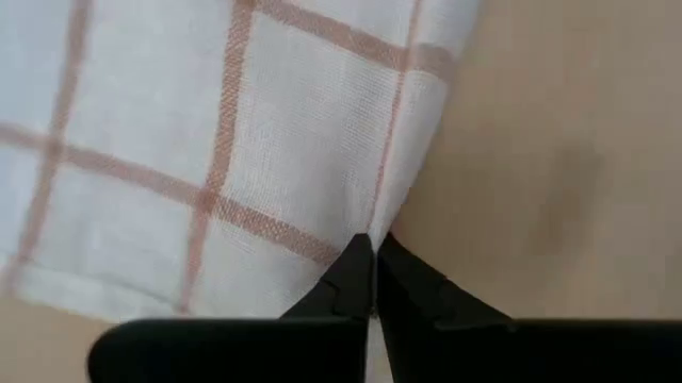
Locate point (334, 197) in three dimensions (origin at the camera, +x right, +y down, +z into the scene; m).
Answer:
(-0.003, 0.001, 0.113)

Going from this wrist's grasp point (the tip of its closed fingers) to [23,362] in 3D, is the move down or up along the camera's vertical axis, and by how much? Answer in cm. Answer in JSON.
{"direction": "down", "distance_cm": 4.4}

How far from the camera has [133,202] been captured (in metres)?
0.118

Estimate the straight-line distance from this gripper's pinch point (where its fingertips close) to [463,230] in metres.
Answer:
0.031

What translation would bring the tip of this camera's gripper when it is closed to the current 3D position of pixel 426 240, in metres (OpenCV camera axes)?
(0.018, -0.004, 0.006)

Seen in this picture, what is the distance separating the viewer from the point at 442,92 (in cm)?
11.0

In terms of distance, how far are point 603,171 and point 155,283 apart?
0.513ft

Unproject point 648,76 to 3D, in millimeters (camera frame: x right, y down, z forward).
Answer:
(97, -38, 109)

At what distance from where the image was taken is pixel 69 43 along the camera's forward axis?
11.2cm

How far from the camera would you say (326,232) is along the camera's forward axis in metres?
0.114

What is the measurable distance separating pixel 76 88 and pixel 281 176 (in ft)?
0.247

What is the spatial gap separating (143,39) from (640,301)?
18.5 cm

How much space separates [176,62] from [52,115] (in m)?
0.047

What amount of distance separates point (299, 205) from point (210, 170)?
32mm

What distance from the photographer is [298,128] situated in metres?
0.111

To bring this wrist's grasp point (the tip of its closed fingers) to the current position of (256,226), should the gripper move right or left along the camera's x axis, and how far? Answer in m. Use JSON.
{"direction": "left", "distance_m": 0.039}

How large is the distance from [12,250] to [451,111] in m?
0.161

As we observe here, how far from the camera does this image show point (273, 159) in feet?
0.366

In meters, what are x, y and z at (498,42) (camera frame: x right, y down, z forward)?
(0.050, -0.050, 0.111)

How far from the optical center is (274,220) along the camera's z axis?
0.371ft

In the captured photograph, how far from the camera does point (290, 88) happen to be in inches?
4.32

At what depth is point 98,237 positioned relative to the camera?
0.392 feet
